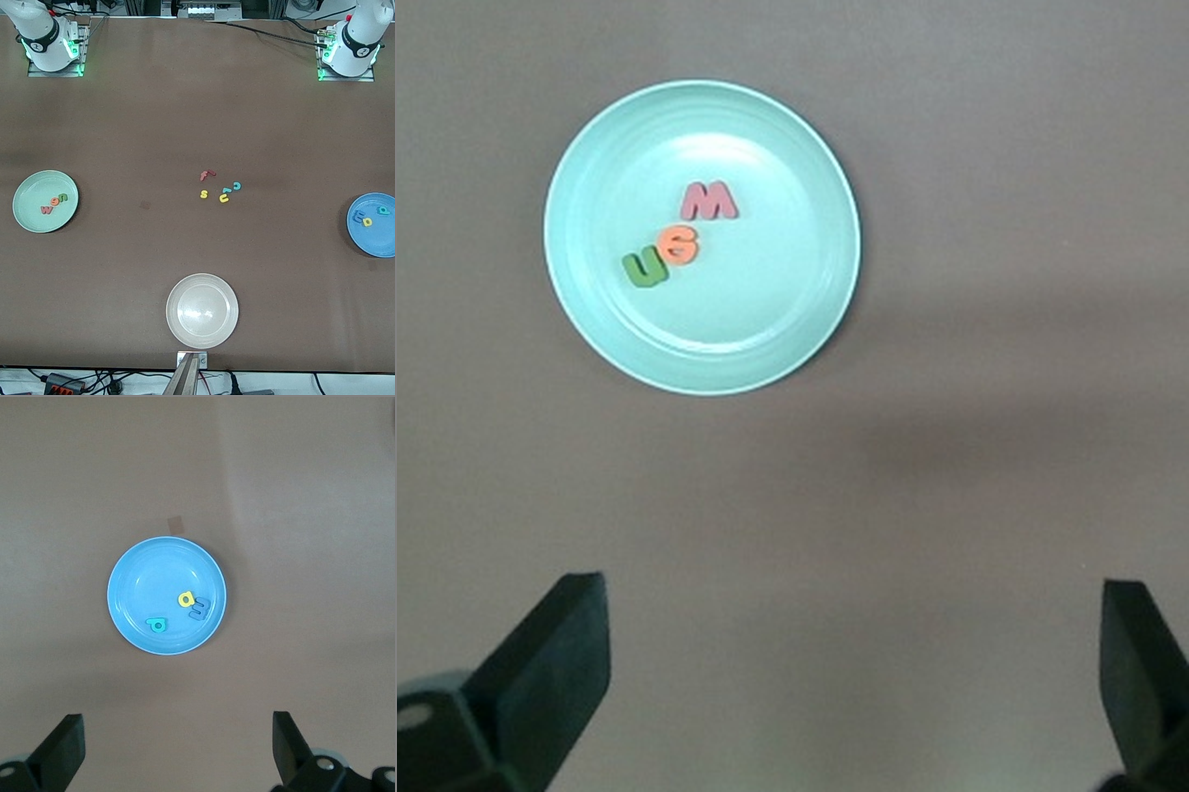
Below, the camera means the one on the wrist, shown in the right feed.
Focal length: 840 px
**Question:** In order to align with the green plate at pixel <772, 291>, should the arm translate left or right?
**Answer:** left

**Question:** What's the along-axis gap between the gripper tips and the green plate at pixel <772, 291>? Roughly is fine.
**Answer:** 39 cm

